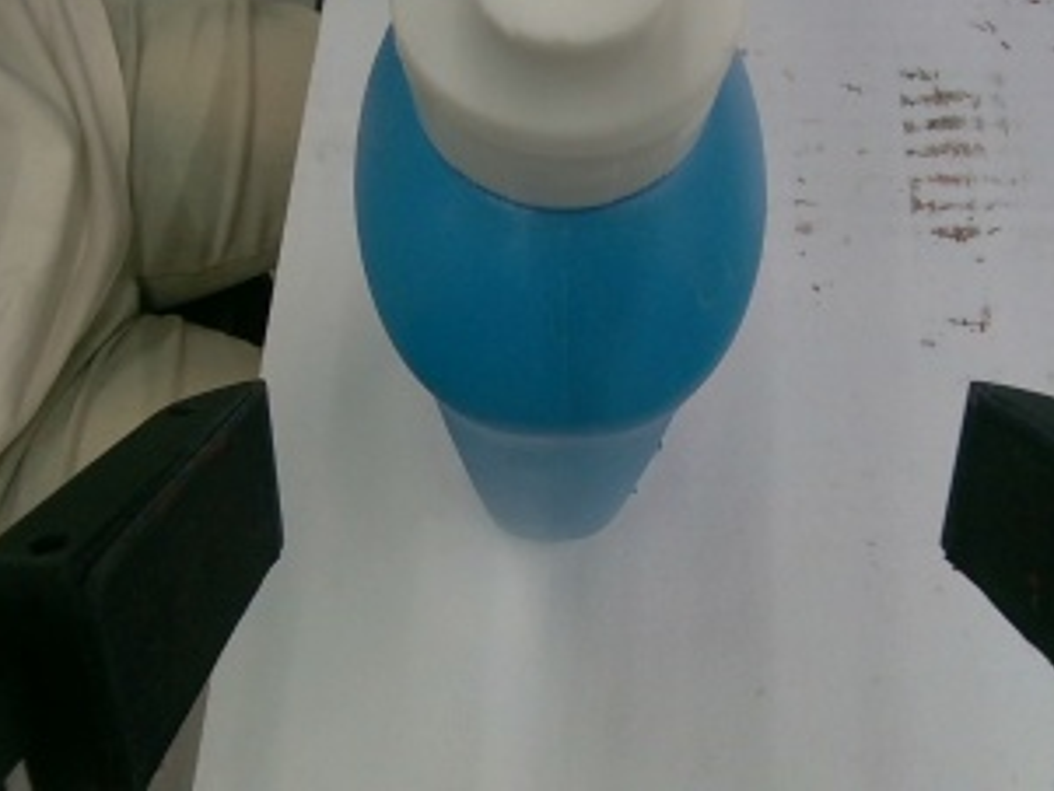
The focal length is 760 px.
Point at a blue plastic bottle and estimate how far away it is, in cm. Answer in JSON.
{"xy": [562, 309], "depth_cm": 8.2}
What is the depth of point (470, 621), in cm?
23.0
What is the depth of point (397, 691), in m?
0.224
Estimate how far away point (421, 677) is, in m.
0.225
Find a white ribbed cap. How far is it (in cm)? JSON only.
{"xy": [569, 47], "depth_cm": 5.7}
